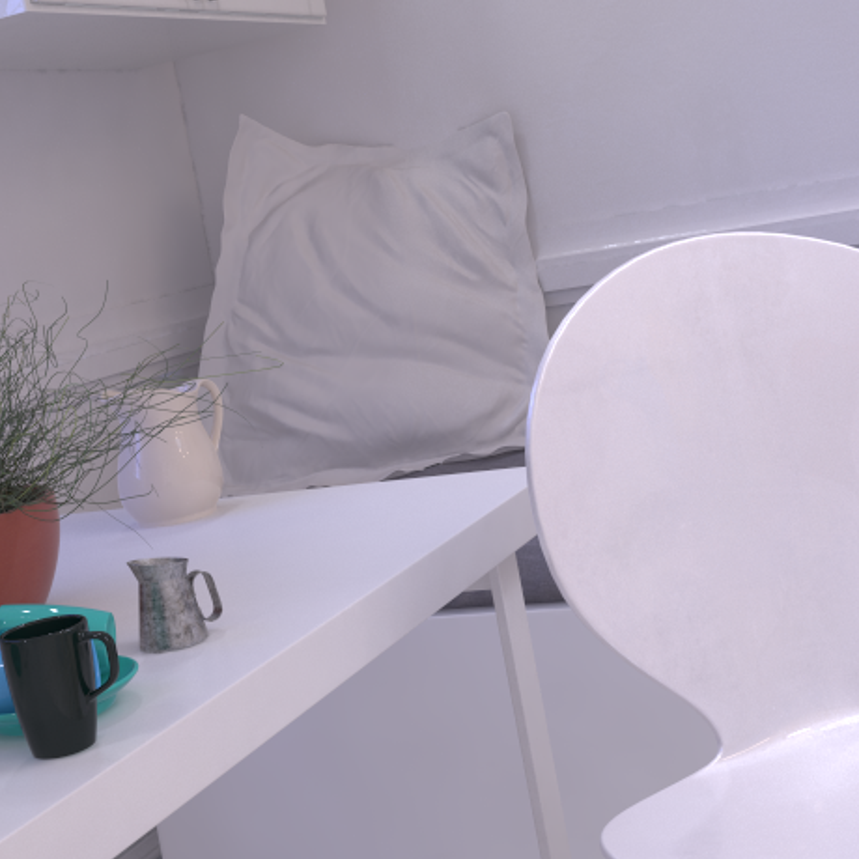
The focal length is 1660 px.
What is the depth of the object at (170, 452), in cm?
183.1
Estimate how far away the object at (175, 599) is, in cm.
126.1
